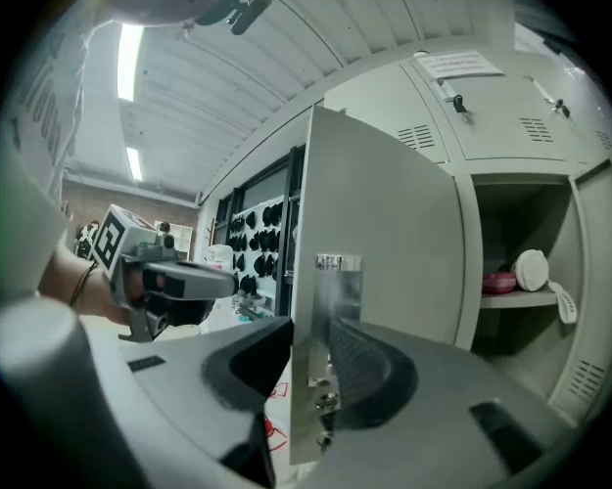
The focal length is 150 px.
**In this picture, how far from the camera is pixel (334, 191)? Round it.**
Estimated at 0.12 metres.

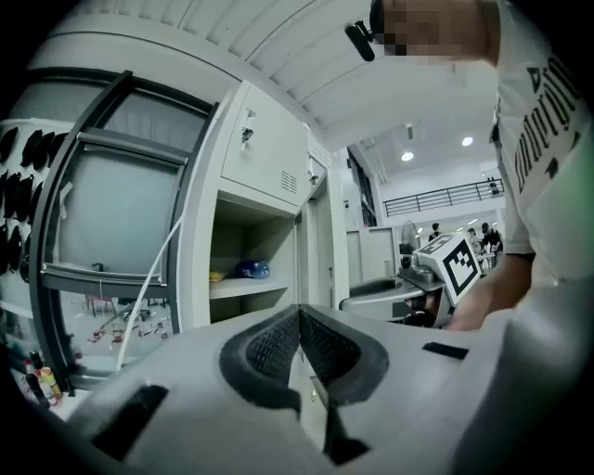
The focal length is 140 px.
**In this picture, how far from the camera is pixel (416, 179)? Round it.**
Estimated at 4.64 metres.

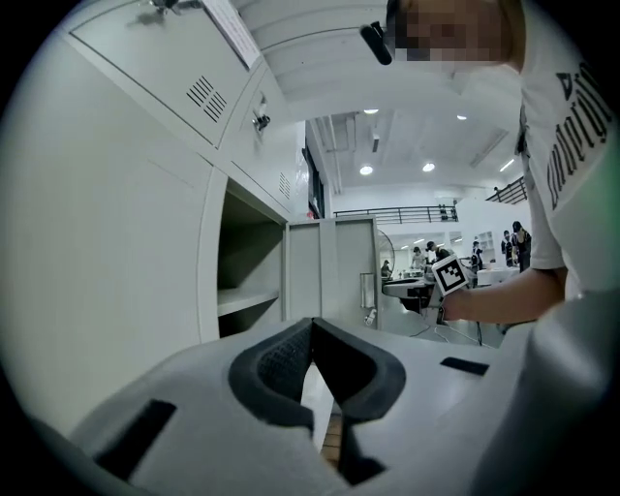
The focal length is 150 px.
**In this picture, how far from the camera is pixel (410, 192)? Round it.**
Estimated at 5.44 metres.

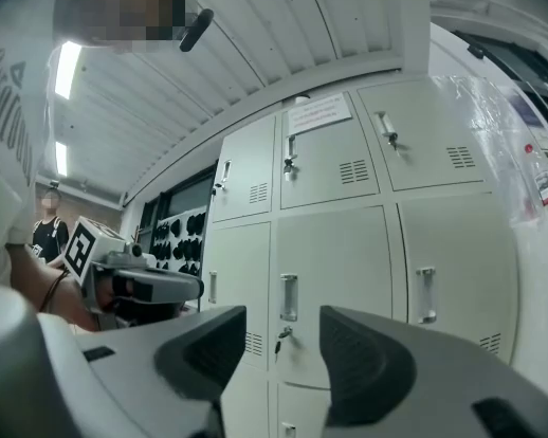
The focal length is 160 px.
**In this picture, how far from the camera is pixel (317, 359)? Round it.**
Estimated at 0.27 metres.

